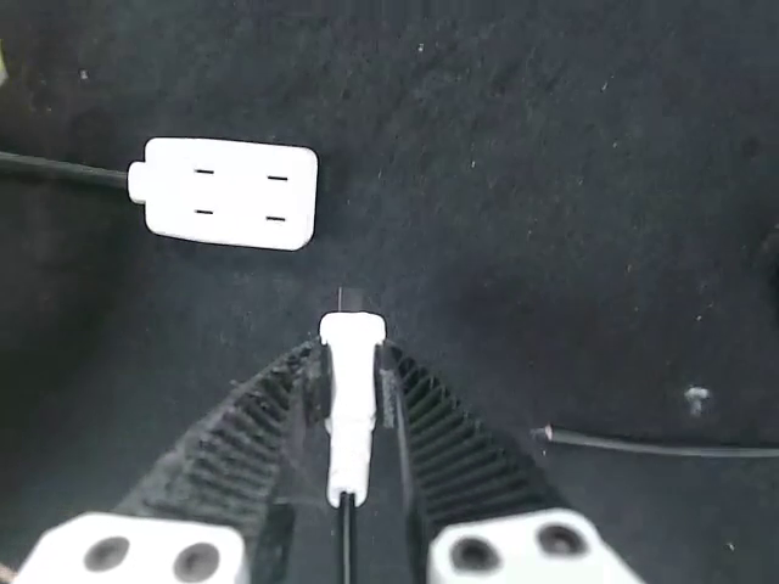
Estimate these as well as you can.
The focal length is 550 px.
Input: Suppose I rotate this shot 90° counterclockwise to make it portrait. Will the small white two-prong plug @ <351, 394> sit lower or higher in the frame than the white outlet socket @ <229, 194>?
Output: Higher.
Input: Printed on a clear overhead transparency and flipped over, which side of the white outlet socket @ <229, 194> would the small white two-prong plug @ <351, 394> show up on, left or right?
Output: Left.
